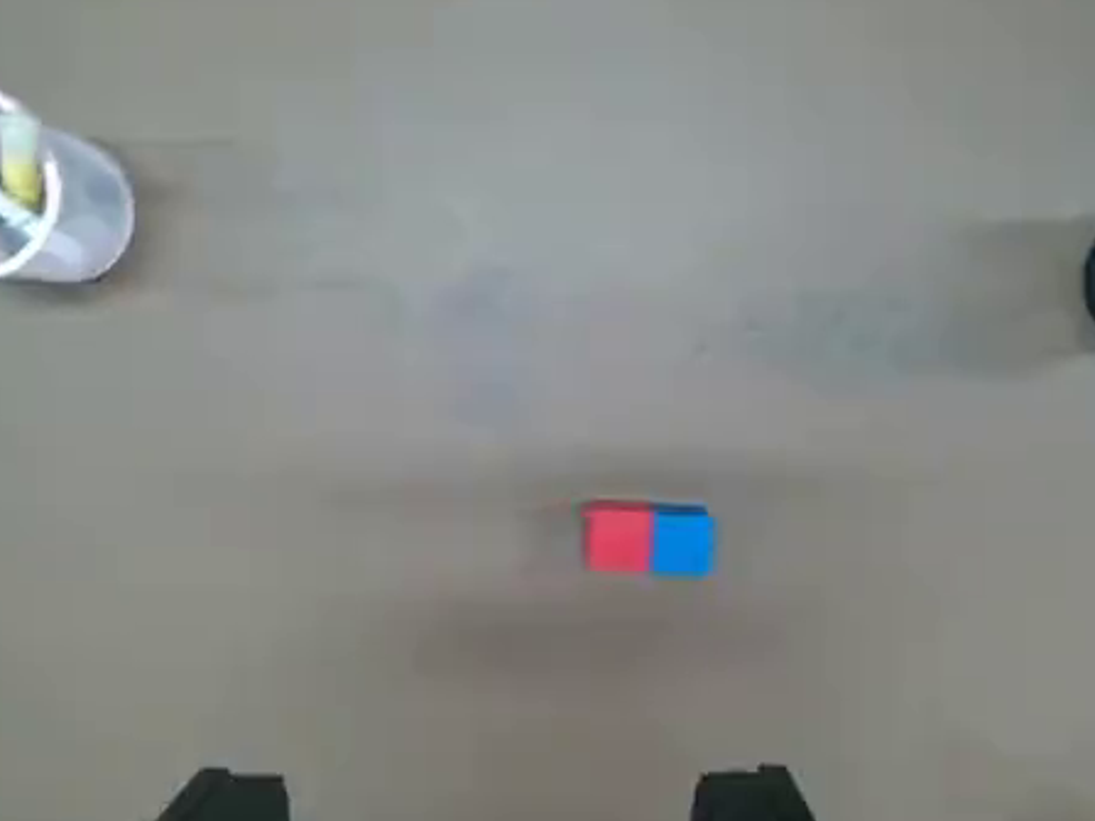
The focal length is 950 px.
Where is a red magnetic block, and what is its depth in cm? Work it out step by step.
Pixel: (618, 533)
Edges: (584, 537), (652, 537)
Apparent span = 652 - 584 = 68 px
True span ≈ 3.9 cm
Distance = focal length · true span / apparent span = 950 · 3.9 / 68 = 54.5 cm
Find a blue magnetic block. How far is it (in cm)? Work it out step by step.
Pixel: (684, 528)
Edges: (680, 574), (686, 508)
Apparent span = √((686 - 680)² + (574 - 508)²) = 66 px
True span ≈ 3.8 cm
Distance = focal length · true span / apparent span = 950 · 3.8 / 66 = 54.7 cm
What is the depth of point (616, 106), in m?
0.536
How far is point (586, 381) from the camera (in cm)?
56.0
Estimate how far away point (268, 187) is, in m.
0.537
